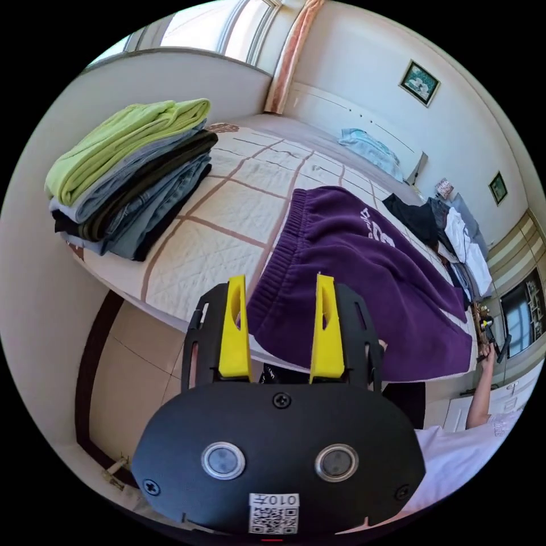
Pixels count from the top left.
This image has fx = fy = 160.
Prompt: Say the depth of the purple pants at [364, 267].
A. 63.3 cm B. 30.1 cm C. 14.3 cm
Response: B

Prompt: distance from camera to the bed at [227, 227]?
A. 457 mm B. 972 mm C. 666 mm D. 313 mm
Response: D

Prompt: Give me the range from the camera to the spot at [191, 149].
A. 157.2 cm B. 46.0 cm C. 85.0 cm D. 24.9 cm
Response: D

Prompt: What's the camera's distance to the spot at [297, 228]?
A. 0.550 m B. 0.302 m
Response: B

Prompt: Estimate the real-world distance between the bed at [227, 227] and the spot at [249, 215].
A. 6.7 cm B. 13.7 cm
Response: A

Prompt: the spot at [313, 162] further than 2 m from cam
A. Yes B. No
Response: B

